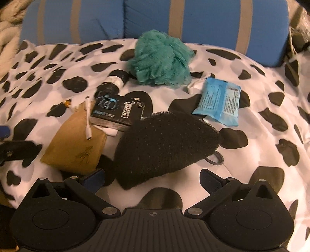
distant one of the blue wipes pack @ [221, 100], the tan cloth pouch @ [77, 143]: The blue wipes pack.
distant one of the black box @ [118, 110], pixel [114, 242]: The black box @ [118, 110].
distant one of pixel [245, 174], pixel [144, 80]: Pixel [144, 80].
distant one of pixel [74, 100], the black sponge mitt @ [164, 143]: Pixel [74, 100].
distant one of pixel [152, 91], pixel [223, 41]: Pixel [223, 41].
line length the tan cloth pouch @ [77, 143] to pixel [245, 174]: 24.3 centimeters.
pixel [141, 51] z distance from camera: 23.4 centimeters.
